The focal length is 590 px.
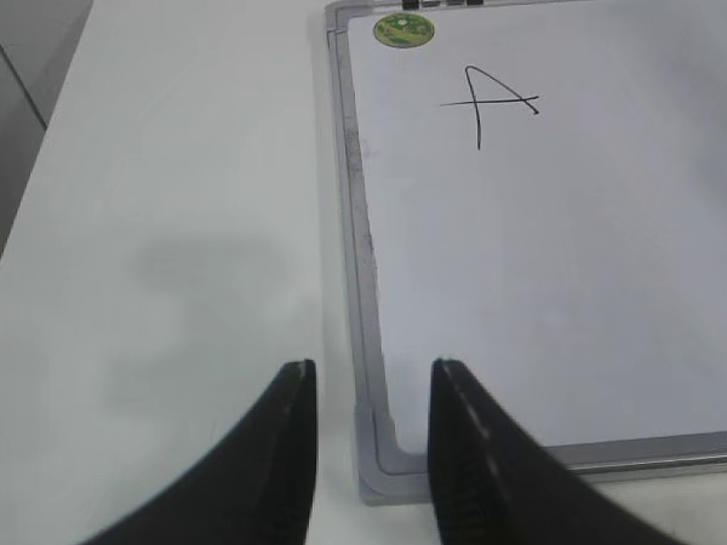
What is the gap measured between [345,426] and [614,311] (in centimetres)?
17.5

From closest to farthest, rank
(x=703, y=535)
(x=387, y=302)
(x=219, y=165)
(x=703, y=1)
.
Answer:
(x=703, y=535) < (x=387, y=302) < (x=219, y=165) < (x=703, y=1)

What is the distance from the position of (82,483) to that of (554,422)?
248mm

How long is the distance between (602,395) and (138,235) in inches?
12.36

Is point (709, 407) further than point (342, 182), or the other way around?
point (342, 182)

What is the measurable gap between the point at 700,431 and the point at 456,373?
10.67 inches

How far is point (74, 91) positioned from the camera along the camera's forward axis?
20.25 inches

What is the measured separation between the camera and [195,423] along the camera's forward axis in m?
0.334

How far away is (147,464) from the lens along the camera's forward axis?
1.053 ft

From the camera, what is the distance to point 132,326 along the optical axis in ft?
1.222

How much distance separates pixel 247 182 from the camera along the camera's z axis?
0.445 meters

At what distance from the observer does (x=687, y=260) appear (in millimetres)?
384

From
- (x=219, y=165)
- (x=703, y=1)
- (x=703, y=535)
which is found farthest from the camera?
(x=703, y=1)

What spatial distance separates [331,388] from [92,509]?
0.440 ft

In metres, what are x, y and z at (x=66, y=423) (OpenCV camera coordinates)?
(-0.164, 0.083, 0.335)

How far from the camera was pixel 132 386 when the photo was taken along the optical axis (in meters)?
0.348

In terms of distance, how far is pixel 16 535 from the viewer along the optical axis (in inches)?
11.80

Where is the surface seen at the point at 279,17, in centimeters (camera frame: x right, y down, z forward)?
(-8.2, -25.0, 57.6)

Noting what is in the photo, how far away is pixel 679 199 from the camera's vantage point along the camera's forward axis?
415 mm

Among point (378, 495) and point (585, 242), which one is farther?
point (585, 242)

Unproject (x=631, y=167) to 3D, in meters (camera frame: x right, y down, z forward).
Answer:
(0.195, -0.076, 0.434)

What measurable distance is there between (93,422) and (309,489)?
268 mm

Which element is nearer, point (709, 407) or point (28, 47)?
point (709, 407)
